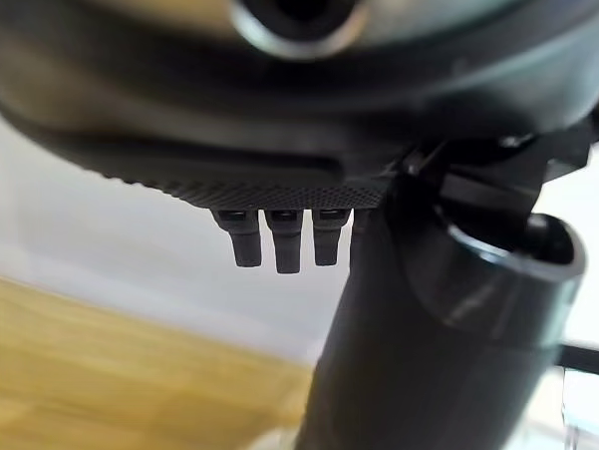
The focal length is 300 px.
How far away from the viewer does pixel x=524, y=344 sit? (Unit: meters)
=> 0.059
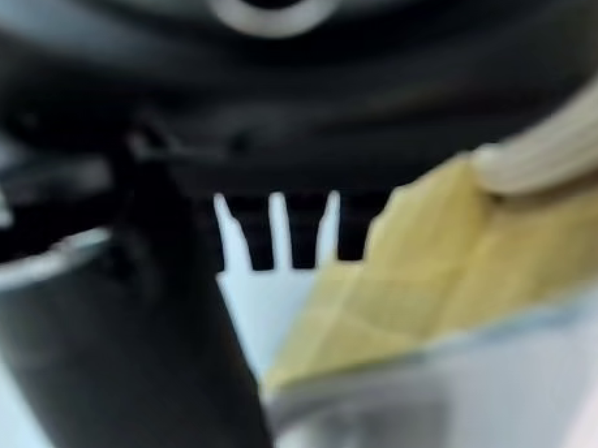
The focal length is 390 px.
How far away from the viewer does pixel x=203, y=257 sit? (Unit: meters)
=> 0.072
